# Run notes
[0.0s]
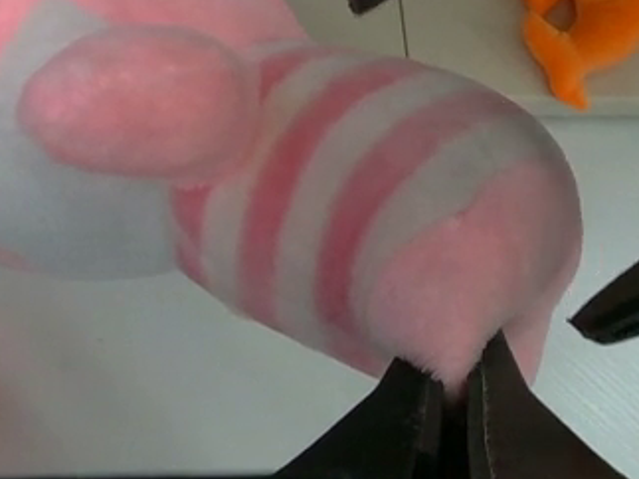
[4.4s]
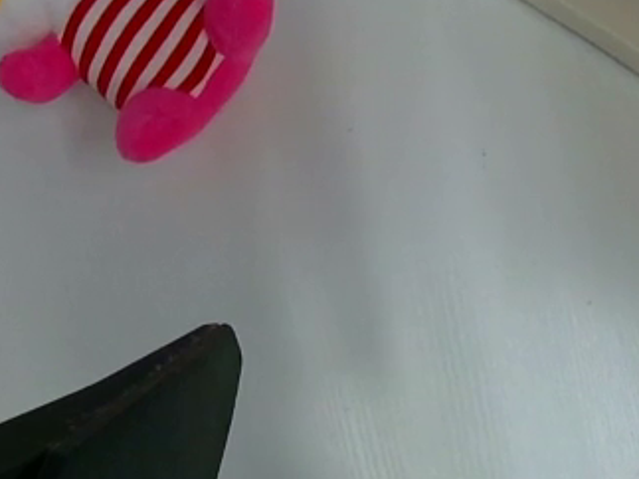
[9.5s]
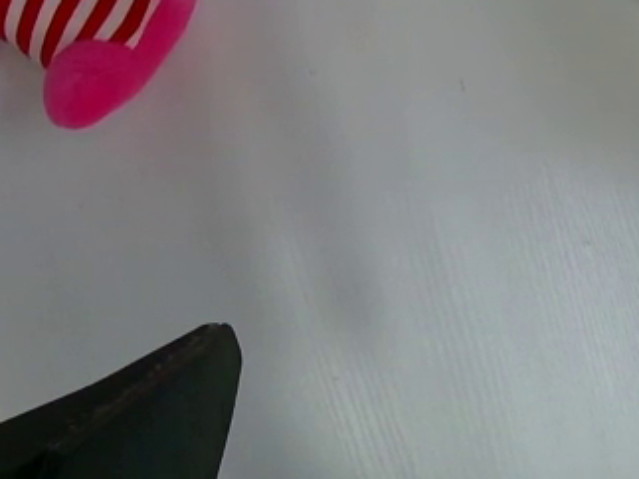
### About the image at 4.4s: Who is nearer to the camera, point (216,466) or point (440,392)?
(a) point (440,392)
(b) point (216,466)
b

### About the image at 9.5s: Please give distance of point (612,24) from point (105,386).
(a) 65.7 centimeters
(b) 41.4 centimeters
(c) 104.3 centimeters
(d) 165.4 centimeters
b

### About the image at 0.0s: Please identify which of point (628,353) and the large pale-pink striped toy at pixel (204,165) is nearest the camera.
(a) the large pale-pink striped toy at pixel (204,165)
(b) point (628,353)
a

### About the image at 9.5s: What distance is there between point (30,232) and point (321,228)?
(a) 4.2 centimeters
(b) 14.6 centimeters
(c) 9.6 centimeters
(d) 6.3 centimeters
b

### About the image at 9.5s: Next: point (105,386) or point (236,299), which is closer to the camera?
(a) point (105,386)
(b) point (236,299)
a

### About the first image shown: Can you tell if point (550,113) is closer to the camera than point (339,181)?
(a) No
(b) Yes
a

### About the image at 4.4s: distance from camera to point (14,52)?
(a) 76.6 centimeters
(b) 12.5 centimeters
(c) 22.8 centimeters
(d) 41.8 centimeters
d

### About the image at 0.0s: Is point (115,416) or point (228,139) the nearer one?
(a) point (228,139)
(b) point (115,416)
a

